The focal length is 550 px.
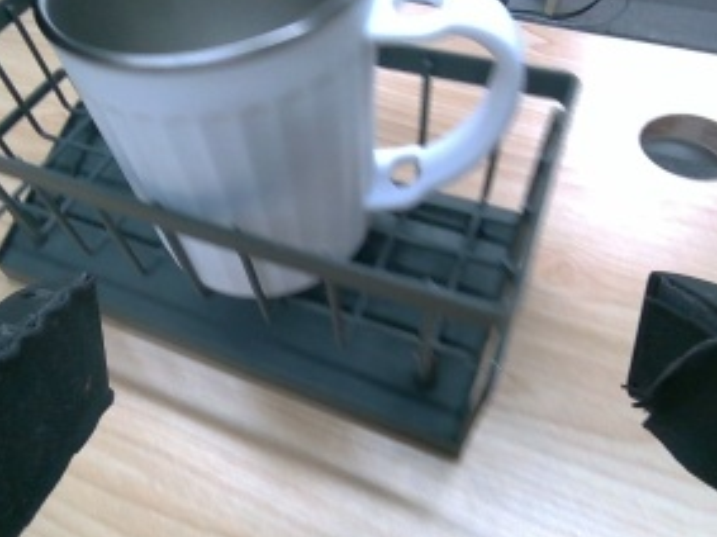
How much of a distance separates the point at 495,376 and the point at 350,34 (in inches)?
4.36

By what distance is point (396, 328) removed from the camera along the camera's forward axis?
214 mm

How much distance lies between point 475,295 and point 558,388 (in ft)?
0.161

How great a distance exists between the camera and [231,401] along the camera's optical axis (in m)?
0.223

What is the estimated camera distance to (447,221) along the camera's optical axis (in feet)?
0.790

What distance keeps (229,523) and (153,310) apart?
9.1cm

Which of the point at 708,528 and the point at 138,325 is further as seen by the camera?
the point at 138,325

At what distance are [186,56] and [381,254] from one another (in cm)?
13.5

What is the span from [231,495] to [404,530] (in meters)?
0.064

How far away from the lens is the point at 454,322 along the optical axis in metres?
0.210

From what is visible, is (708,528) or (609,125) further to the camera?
(609,125)

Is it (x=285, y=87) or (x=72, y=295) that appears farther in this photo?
(x=285, y=87)

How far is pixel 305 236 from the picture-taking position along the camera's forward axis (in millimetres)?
164

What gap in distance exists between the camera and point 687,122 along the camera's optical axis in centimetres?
31.1

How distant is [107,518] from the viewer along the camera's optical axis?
199mm

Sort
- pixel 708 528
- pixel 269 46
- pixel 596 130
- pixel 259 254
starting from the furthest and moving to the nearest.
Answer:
1. pixel 596 130
2. pixel 708 528
3. pixel 259 254
4. pixel 269 46

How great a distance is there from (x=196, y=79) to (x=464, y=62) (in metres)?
0.109

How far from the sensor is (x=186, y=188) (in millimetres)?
140

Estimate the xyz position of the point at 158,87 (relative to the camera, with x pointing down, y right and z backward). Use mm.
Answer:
(-38, -42, -112)

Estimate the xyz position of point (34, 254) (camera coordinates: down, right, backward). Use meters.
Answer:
(-0.007, -0.154, -0.251)

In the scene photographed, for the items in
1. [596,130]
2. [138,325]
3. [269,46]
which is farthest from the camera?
[596,130]

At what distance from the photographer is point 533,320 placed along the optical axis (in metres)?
0.240

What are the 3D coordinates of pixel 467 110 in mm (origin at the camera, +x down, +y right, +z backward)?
(-89, 61, -312)
